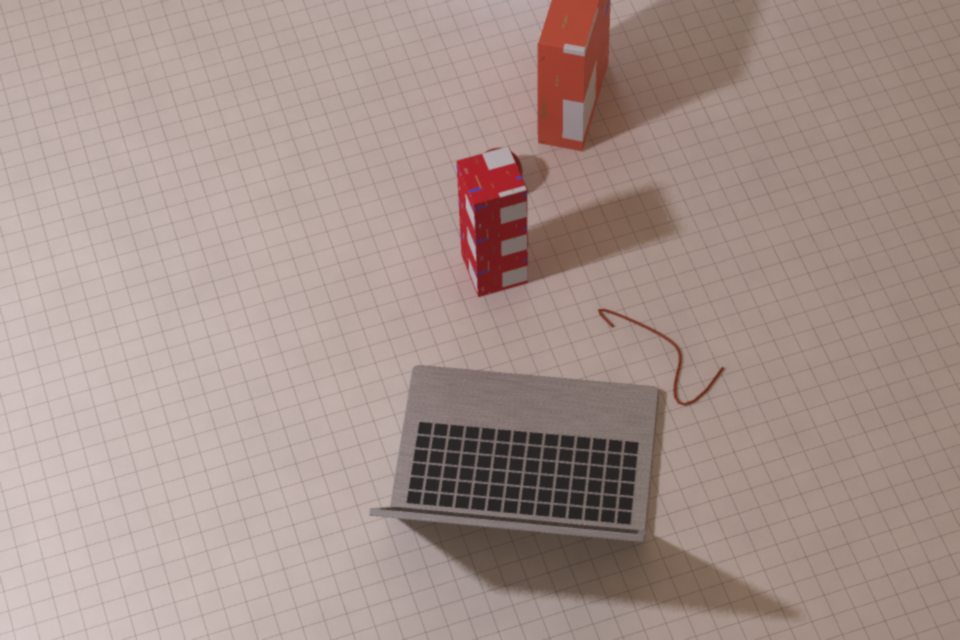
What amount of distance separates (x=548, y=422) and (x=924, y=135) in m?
0.66

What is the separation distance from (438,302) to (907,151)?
2.116 ft

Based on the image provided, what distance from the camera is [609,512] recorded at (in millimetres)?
2728

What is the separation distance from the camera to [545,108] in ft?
9.78

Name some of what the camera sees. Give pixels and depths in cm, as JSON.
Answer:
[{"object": "laptop", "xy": [526, 453], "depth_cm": 277.5}]

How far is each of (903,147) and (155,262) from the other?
3.189ft

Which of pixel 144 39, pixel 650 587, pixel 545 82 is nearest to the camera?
pixel 650 587

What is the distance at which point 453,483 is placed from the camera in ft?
9.04

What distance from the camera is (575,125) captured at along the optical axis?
9.821ft

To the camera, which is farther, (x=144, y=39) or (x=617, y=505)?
(x=144, y=39)

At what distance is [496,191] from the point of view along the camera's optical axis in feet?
9.05

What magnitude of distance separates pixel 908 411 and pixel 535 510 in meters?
0.47

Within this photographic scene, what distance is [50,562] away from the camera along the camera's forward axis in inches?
107.22

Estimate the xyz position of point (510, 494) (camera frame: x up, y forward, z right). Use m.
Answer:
(-0.205, 2.744, 0.036)

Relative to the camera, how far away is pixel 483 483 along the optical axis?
9.036 feet

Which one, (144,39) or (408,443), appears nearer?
(408,443)

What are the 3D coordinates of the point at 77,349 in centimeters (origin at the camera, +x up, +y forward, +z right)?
(-3.6, 288.5, -49.6)

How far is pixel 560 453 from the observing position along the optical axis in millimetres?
2773
